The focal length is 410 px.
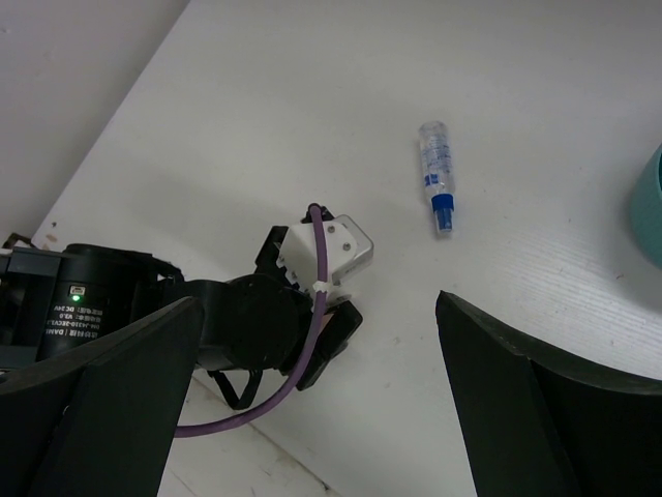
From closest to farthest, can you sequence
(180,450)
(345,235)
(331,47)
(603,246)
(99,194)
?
(345,235) < (603,246) < (180,450) < (331,47) < (99,194)

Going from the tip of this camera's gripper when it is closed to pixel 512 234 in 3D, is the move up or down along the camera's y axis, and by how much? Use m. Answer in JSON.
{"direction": "up", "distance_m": 0.037}

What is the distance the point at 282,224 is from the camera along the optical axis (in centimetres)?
52.1

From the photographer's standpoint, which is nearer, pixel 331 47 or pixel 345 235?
pixel 345 235

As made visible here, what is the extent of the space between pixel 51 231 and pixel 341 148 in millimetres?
511

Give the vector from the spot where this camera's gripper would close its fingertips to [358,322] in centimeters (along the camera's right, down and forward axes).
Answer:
(2.6, 3.9, 18.5)

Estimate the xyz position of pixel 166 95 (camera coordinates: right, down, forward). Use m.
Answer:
(-0.280, -0.260, 0.679)

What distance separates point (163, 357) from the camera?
0.380 feet

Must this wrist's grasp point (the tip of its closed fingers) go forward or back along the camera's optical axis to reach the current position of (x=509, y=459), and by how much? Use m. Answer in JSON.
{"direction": "back", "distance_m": 0.060}

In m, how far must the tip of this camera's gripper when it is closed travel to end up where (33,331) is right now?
0.17

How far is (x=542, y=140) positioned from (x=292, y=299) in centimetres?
34.6

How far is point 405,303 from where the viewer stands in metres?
0.44

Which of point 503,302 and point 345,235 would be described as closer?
point 345,235

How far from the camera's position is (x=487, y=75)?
1.601 ft

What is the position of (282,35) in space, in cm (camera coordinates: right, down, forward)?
(-7.8, -33.4, 62.9)

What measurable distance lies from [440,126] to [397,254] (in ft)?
0.49

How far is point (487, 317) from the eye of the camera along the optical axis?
116 mm

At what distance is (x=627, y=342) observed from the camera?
35.9 cm

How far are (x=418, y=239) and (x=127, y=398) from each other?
38.9 centimetres

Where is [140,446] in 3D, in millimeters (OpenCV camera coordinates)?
(-48, 49, 101)

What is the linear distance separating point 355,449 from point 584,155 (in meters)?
0.38

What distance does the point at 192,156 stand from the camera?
2.008 ft

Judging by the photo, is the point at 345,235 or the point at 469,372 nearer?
the point at 469,372

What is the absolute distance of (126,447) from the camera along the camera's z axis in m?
0.10

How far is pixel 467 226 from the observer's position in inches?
17.31

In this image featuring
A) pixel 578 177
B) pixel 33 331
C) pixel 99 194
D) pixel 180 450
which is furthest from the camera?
pixel 99 194

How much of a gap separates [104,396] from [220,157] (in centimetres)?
54.5
